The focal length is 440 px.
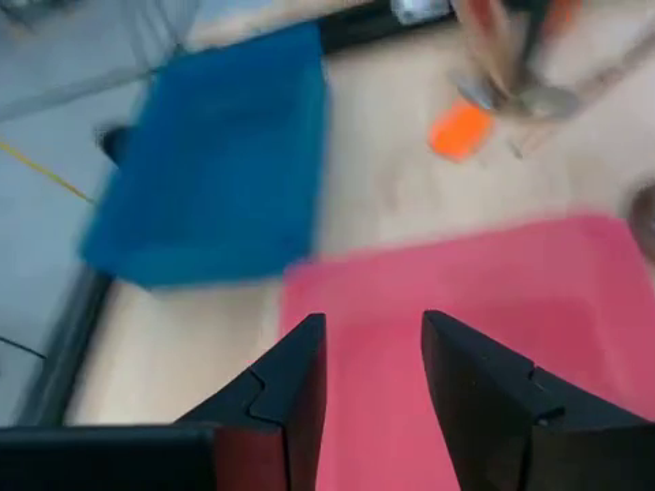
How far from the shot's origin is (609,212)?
0.294 metres

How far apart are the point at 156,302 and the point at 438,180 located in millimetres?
263

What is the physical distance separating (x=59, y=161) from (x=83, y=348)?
95.59 inches

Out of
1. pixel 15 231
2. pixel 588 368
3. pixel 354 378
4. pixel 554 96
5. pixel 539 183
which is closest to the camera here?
pixel 588 368

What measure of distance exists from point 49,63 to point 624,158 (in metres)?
3.811

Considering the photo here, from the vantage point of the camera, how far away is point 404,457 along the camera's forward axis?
25.2 cm

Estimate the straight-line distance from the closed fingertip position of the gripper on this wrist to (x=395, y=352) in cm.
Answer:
19.0

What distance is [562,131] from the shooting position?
13.45 inches

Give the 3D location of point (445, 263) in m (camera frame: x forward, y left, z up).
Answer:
(0.293, -0.078, -0.012)

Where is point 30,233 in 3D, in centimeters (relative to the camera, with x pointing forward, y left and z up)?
(210.4, 141.9, 5.6)

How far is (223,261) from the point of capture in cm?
33.5

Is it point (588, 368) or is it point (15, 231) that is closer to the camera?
point (588, 368)

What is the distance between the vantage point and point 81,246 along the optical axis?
351 millimetres

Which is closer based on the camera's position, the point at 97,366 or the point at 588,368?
the point at 588,368

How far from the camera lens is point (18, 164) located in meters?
2.518

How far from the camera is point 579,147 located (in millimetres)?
329

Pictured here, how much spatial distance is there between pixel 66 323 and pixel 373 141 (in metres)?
0.319

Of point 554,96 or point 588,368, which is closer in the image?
point 588,368

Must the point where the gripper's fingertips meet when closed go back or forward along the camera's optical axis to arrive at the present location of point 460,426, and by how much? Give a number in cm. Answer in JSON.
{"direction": "back", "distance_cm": 2.7}

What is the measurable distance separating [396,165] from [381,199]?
1.48 inches

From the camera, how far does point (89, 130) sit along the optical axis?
246.5 centimetres

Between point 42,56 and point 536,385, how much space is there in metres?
4.111

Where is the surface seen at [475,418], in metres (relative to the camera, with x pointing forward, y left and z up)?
(0.075, -0.025, -0.030)

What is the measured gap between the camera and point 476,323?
28.1 centimetres

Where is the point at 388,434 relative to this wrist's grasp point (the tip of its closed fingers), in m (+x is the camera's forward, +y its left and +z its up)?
(0.153, -0.026, -0.093)

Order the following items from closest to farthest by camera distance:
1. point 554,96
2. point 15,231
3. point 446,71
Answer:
point 554,96 → point 446,71 → point 15,231

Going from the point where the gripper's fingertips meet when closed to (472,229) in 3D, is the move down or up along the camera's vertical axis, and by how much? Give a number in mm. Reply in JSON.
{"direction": "up", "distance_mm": 32}
